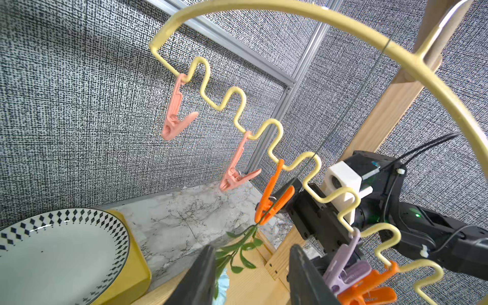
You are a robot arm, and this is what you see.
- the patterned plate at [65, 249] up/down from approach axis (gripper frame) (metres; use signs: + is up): -0.21
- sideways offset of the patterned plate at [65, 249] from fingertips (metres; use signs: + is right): -0.36
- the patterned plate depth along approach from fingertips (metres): 0.15
